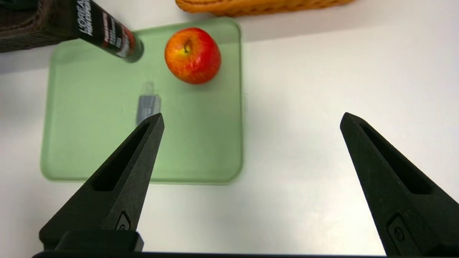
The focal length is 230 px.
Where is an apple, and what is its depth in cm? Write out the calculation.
Pixel: (192, 51)
Opposite edges: (172, 35), (213, 76)
Size in pixels = √((213 - 172)² + (76 - 35)²) = 58 px
True size ≈ 8.1 cm
Depth = focal length × true size / size in pixels = 230 × 8.1 / 58 = 32.1 cm
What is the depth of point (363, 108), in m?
0.33
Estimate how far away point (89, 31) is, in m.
0.31
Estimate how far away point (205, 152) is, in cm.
36.6
